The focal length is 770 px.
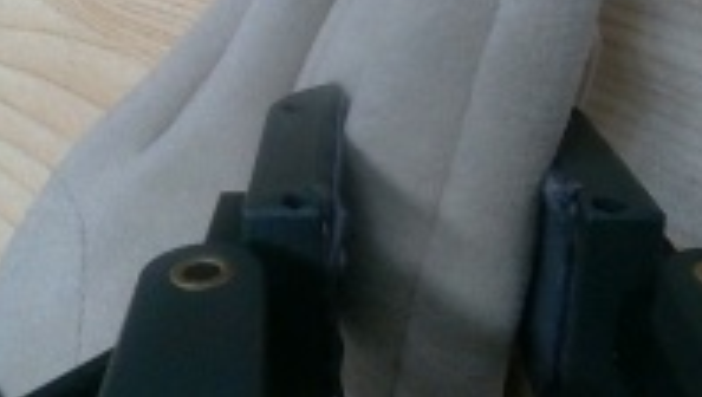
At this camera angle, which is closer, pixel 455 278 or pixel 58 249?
pixel 455 278

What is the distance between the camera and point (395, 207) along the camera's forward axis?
8.6 cm

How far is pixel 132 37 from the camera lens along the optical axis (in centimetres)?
16.9

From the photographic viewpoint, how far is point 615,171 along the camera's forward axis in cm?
8.0

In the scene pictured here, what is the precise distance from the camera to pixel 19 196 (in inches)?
6.46

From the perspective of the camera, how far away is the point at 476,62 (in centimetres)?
8.4

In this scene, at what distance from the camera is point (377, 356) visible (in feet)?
0.28

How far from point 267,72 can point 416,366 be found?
0.07m

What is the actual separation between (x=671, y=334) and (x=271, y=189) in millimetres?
39

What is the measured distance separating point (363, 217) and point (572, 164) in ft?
0.08

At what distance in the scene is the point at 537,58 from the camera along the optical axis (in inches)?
3.26

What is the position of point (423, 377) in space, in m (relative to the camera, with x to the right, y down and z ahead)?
(0.008, 0.019, 0.085)

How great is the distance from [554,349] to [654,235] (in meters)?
0.02

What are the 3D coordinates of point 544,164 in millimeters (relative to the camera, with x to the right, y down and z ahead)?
(21, -4, 84)

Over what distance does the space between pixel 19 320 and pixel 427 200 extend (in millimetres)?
92

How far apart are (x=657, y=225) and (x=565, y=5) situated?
26 millimetres

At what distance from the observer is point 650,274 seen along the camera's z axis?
74mm

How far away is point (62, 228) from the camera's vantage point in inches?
5.85

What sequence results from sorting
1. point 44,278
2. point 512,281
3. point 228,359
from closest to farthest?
1. point 228,359
2. point 512,281
3. point 44,278

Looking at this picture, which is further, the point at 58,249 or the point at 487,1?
the point at 58,249

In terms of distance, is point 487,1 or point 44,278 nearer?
point 487,1

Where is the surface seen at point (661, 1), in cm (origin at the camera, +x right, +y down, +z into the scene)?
(5.3, -3.4, 12.9)

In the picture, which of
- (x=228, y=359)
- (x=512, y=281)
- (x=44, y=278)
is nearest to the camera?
(x=228, y=359)
